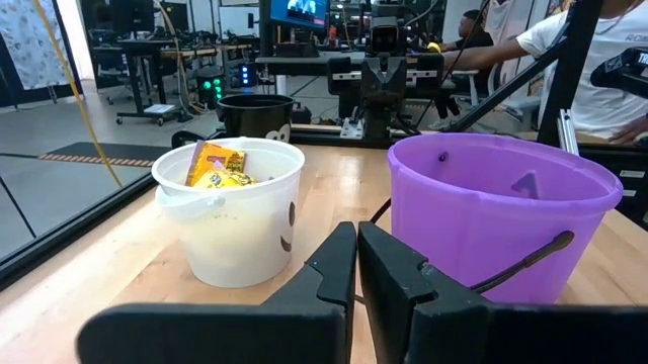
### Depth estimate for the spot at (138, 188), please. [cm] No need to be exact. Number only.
51

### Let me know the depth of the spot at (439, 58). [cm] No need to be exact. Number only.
53

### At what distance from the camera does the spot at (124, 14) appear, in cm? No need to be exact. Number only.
377

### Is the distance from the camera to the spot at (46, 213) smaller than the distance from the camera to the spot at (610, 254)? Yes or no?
No

